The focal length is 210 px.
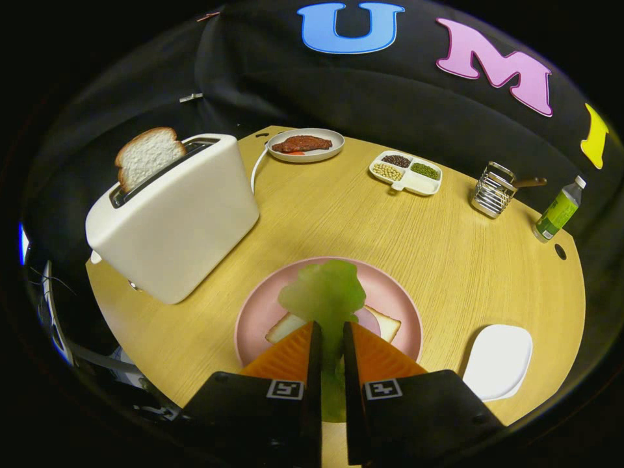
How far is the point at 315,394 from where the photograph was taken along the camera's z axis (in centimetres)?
6.0

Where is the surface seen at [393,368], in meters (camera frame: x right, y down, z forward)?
(0.036, 0.072, 0.075)

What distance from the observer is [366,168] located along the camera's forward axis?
1.469 ft

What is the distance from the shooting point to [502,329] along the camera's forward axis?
16.5cm

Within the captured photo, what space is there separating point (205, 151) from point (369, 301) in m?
0.264

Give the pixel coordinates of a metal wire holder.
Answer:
(493, 189)

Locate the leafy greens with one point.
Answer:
(324,296)

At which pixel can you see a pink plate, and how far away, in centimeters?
(391, 289), 22.4 centimeters

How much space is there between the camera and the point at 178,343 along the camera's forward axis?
7.65 inches

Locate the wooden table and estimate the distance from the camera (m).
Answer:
(434, 241), 0.290 m

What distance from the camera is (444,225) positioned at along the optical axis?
1.024ft

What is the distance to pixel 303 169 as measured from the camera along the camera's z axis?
1.497ft

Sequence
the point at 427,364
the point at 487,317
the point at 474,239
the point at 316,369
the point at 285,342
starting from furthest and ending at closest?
1. the point at 474,239
2. the point at 487,317
3. the point at 427,364
4. the point at 285,342
5. the point at 316,369

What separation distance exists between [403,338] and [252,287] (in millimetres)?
191

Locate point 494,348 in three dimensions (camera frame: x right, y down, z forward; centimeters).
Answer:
(22.4, 16.4, 15.1)

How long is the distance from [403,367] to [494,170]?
1.576ft

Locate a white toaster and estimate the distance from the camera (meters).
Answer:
[174, 221], 0.187 meters

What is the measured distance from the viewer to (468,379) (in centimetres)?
13.2

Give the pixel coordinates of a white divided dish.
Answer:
[405,171]

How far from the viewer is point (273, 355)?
92 millimetres

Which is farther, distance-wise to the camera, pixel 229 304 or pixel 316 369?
pixel 229 304

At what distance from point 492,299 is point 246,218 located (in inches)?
14.97

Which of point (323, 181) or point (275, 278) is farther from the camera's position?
point (323, 181)
